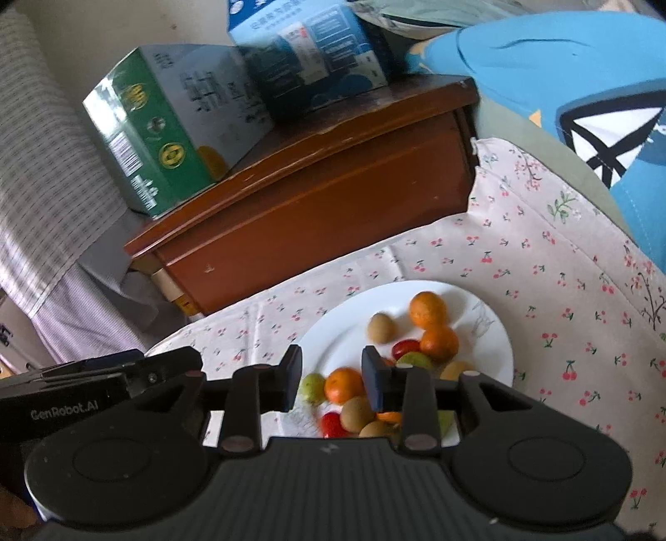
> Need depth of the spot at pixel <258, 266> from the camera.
about 0.416 metres
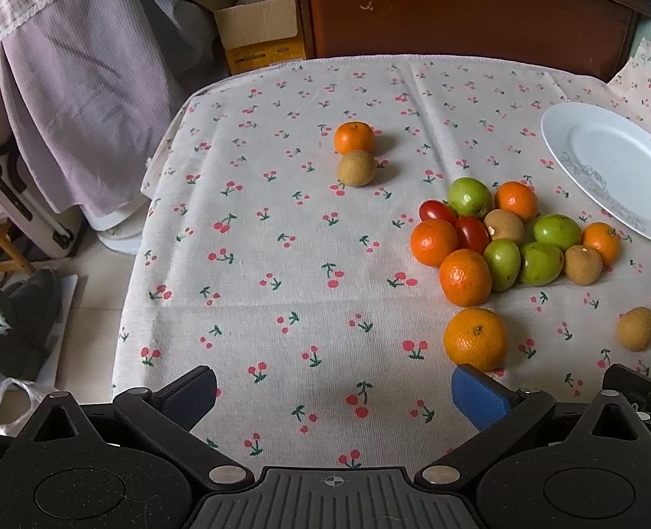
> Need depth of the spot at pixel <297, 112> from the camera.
about 0.336 metres
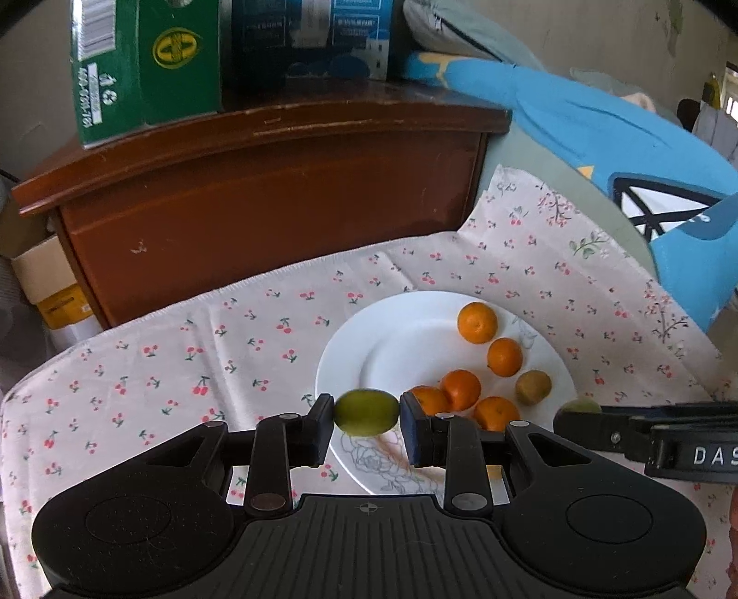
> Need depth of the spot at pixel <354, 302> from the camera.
about 0.318 metres
